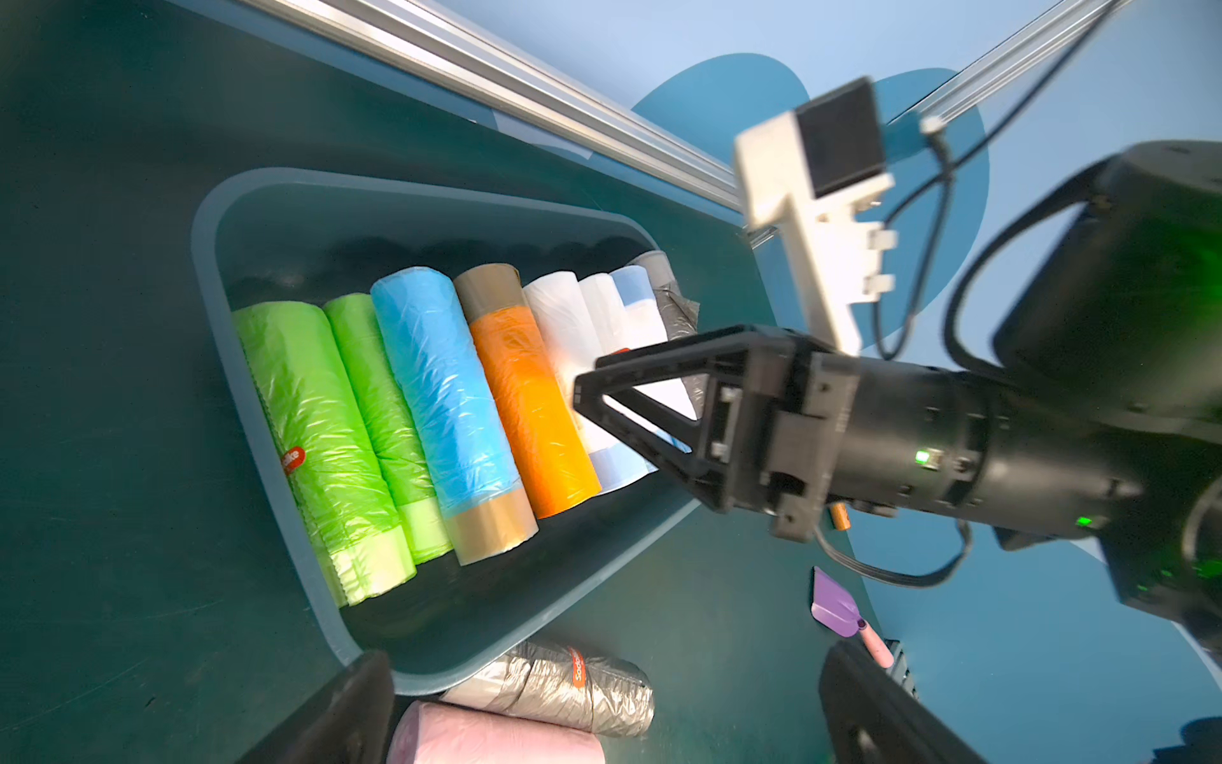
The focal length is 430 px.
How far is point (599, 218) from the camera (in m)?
0.355
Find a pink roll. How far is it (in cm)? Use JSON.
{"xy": [443, 733], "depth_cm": 21.7}
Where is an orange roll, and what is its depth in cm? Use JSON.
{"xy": [545, 441], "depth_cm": 24.4}
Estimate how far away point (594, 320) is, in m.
0.308
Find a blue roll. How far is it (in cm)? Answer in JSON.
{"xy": [426, 335], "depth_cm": 21.7}
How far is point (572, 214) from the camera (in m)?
0.333
